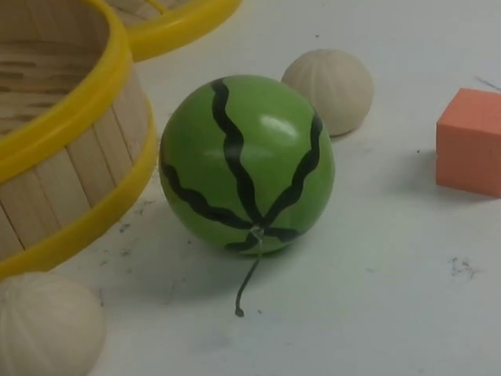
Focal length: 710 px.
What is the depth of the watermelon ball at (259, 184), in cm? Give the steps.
Real size ≈ 7.1 cm
Edges: (199, 88), (294, 240)
Size in pixels = sqrt((294 - 199)^2 + (240 - 88)^2) = 179 px
Depth = focal length * real size / size in pixels = 710 * 7.1 / 179 = 28.2 cm
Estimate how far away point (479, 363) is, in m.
0.261
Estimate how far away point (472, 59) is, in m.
0.432
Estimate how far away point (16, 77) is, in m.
0.410
